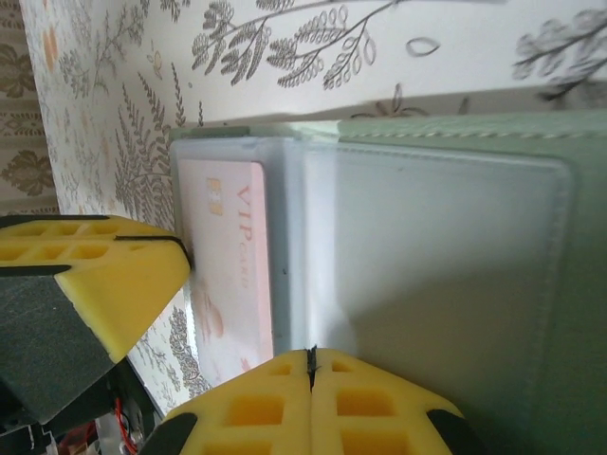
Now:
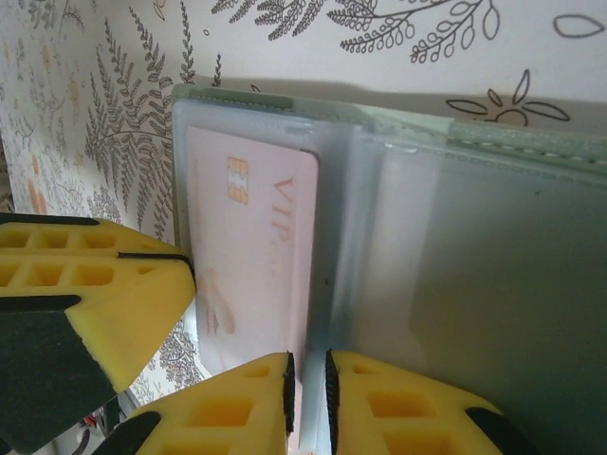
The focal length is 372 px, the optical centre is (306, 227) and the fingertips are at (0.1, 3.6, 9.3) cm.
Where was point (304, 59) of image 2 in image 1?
[256, 97]
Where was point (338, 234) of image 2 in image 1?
[285, 229]
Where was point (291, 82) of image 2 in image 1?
[249, 117]
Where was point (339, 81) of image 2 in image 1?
[280, 110]
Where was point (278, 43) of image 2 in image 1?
[237, 87]
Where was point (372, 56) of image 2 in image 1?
[298, 88]
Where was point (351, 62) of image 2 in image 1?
[286, 95]
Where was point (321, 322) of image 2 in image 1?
[282, 311]
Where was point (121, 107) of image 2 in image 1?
[138, 155]
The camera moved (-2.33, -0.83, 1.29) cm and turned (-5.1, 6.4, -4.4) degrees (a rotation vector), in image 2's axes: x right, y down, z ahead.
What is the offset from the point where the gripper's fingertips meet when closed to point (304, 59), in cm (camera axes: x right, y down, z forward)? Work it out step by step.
Match in image 1: (256, 97)
Lens distortion: small
Corrected for the turn = (256, 97) rotated by (5.1, -6.4, 4.4) degrees = (222, 50)
Shift in x = 222 - 304 = -82 px
Pixels from centre = 222 - 306 = -84 px
Depth = (focal length × move right - pixels from centre × move ahead) / shift = (372 × (-2.33) - (-84) × 1.29) / (-82) = (-866.76 - (-108.36)) / (-82) = -758.4 / (-82) = 9.2 cm
Right of the camera = (x - centre x) × depth / focal length = (304 - 306) × 9.2 / 372 = 0.0 cm
Down from the camera = (y - centre y) × depth / focal length = (59 - 227) × 9.2 / 372 = -4.2 cm
Offset = (right, down, depth) - fingertips = (0.0, -4.2, 9.2) - (0.1, 3.6, 9.3) = (-0.1, -7.8, -0.1) cm
Would the fingertips close on that exact spot? no
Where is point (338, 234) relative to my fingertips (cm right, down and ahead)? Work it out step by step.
Match in image 1: (285, 229)
Lens distortion: small
Corrected for the turn = (285, 229) rotated by (5.1, -6.4, 4.4) degrees = (244, 192)
Shift in x = 244 - 338 = -94 px
Pixels from centre = 244 - 306 = -62 px
Depth = (focal length × move right - pixels from centre × move ahead) / shift = (372 × (-2.33) - (-62) × 1.29) / (-94) = (-866.76 - (-79.98)) / (-94) = -786.78 / (-94) = 8.4 cm
Right of the camera = (x - centre x) × depth / focal length = (338 - 306) × 8.4 / 372 = 0.7 cm
Down from the camera = (y - centre y) × depth / focal length = (234 - 227) × 8.4 / 372 = 0.2 cm
Offset = (right, down, depth) - fingertips = (0.7, 0.2, 8.4) - (0.1, 3.6, 9.3) = (0.6, -3.4, -0.9) cm
Would the fingertips close on that exact spot? no
